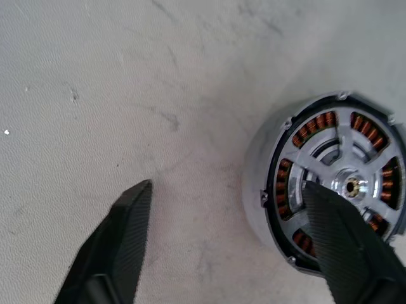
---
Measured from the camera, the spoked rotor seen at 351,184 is 105 millimeters away.
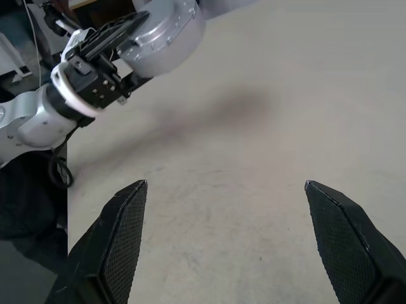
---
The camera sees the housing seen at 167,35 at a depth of 215 millimeters.
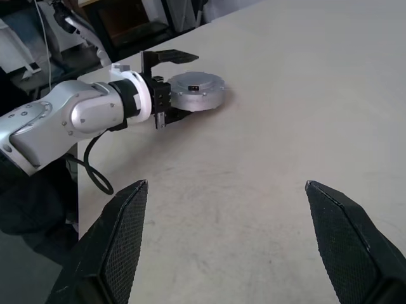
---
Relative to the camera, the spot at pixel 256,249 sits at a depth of 221 millimeters.
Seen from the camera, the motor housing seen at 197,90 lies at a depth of 359 millimeters.
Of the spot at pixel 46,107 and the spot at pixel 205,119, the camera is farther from the spot at pixel 205,119.
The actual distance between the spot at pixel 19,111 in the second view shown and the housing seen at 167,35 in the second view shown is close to 176 millimeters.
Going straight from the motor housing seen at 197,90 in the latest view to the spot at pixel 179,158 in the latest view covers 101 millimeters.
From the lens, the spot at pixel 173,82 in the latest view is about 374 millimeters away.
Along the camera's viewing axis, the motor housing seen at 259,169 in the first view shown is 107 millimeters out.
